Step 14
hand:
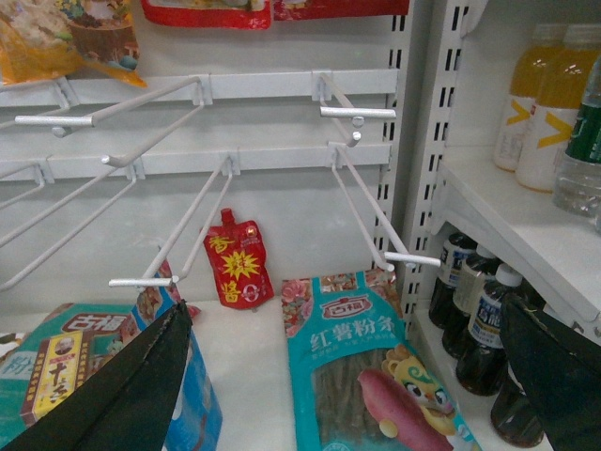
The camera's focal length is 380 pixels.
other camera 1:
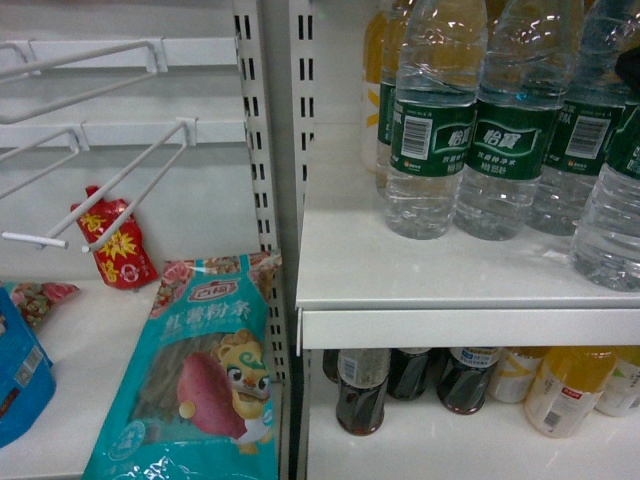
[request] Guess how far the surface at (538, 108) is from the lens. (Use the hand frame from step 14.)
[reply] 44.4 centimetres.
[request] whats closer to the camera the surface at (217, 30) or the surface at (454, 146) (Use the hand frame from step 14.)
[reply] The surface at (217, 30).
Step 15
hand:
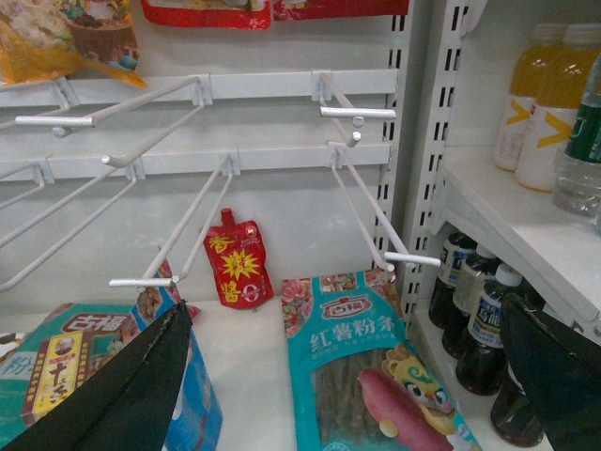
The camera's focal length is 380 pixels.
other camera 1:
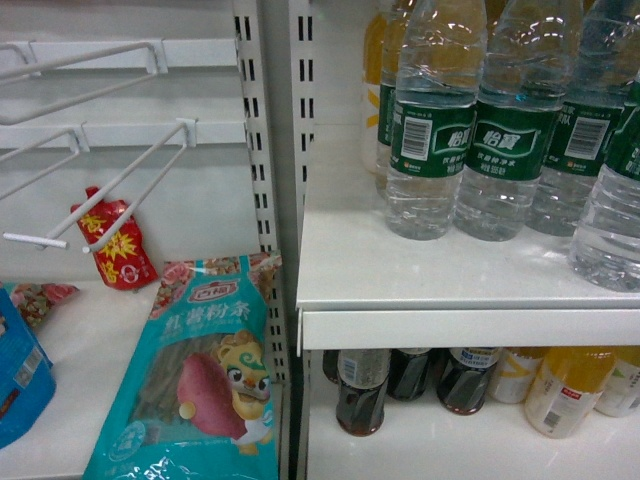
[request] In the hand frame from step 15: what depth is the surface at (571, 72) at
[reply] 41.1 centimetres.
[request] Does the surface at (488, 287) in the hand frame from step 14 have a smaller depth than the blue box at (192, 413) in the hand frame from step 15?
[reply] No.
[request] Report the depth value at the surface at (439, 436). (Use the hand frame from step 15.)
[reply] 41.5 centimetres.
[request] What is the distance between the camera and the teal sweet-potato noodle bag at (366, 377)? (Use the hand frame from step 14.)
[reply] 46.7 centimetres.
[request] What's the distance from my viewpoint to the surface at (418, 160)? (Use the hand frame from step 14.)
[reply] 60.1 centimetres.
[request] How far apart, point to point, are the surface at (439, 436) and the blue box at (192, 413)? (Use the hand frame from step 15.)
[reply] 27.0 centimetres.
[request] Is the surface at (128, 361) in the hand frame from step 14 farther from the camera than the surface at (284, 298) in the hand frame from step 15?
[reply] No.
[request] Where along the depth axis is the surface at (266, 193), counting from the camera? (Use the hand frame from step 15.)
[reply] 58.0 centimetres.
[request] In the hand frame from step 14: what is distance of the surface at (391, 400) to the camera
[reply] 44.0 centimetres.
